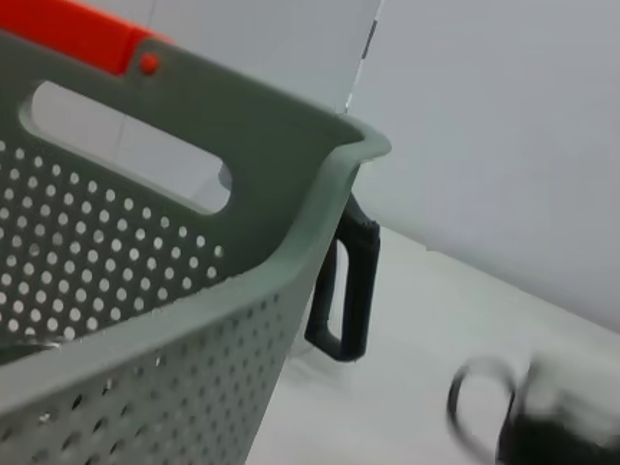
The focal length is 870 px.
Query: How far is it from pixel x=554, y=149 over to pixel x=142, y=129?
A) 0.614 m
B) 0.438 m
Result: B
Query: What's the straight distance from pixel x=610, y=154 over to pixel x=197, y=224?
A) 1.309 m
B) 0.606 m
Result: B
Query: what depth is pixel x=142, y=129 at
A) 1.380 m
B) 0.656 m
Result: B
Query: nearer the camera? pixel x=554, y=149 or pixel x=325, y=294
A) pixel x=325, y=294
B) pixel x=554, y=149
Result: A
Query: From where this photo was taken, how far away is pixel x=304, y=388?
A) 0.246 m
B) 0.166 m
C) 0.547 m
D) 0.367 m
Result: C
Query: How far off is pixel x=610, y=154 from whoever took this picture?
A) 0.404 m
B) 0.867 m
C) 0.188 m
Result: B
